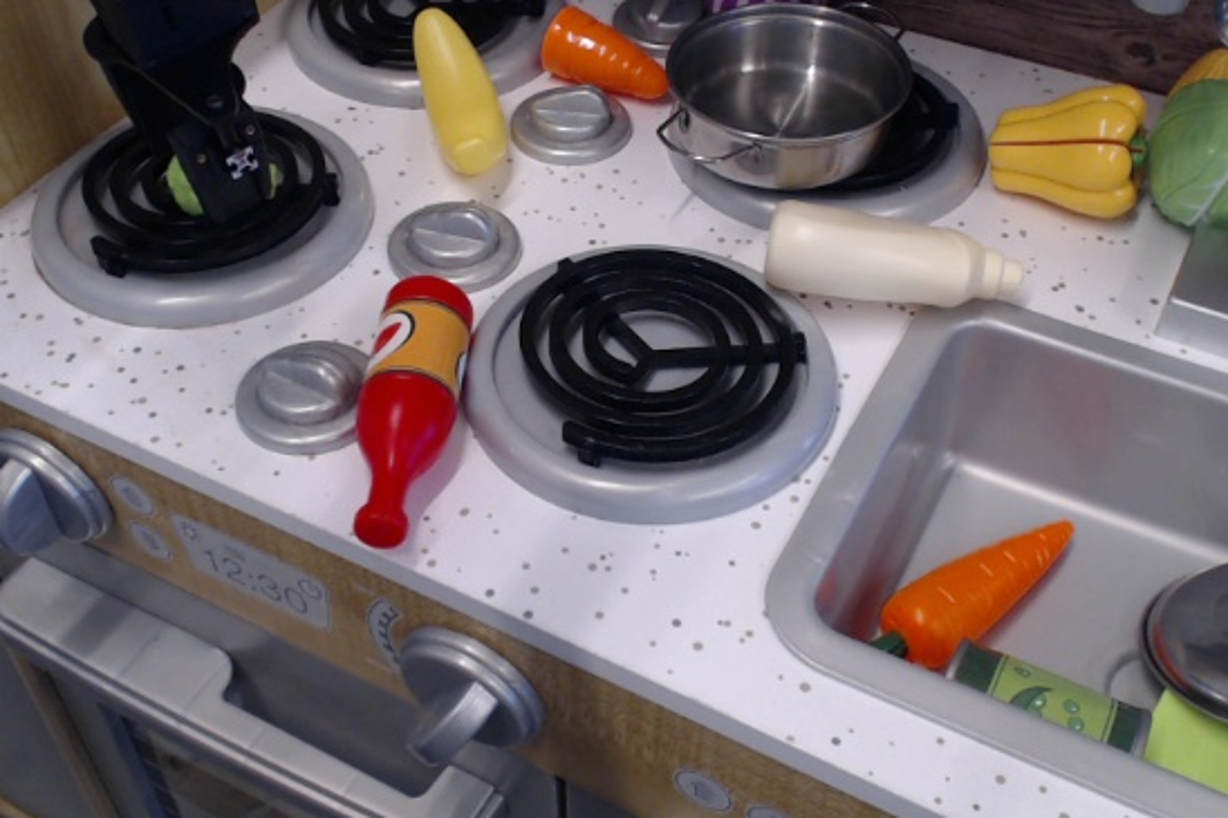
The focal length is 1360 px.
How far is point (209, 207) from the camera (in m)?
0.499
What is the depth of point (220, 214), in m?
0.502
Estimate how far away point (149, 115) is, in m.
0.532
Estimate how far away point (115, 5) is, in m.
0.448
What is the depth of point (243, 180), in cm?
50.6
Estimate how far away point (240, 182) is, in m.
0.506
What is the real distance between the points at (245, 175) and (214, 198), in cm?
1.8
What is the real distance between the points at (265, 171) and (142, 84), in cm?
6.9
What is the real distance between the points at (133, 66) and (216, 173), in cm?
4.5
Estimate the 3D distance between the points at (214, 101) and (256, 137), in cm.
2.9
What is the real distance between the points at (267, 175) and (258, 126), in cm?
2.5
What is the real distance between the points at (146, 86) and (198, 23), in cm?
6.4
